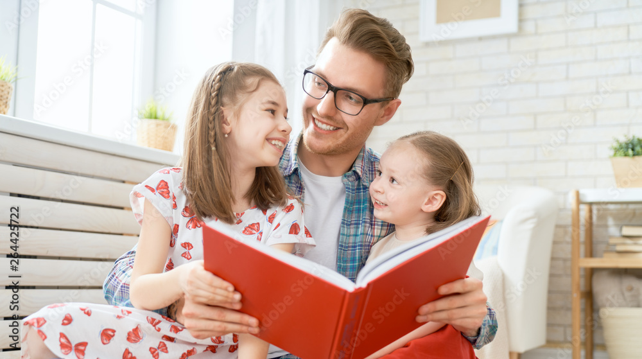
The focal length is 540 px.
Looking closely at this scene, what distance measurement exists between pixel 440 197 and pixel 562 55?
216 cm

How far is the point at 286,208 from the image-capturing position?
52.4 inches

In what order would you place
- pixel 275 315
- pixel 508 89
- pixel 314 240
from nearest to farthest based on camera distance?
1. pixel 275 315
2. pixel 314 240
3. pixel 508 89

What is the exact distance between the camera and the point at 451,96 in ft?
10.9

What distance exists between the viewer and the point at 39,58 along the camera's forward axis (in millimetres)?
2109

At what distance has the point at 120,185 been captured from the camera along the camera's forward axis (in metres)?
1.95

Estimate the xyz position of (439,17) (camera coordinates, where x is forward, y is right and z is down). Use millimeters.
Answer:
(3332, 730, -1001)

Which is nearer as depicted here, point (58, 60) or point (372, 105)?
point (372, 105)

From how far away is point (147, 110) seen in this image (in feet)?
7.57

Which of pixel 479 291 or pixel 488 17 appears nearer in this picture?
pixel 479 291

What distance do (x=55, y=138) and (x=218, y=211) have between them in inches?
30.6

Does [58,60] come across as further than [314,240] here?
Yes

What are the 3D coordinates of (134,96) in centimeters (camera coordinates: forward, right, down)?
(261, -90, -40)

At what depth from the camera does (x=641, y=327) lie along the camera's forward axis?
7.95 feet

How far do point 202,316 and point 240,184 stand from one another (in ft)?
1.51

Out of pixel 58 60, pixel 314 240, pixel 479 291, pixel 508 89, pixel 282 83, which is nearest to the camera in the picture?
pixel 479 291

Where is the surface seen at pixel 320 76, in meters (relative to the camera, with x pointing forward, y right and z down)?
(1.57, 0.00, -0.30)

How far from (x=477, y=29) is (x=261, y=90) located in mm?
2291

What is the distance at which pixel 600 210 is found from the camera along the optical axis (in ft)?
9.71

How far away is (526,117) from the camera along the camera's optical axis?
315 centimetres

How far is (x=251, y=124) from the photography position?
130 centimetres

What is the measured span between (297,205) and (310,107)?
1.17 feet

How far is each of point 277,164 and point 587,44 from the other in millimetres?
2447
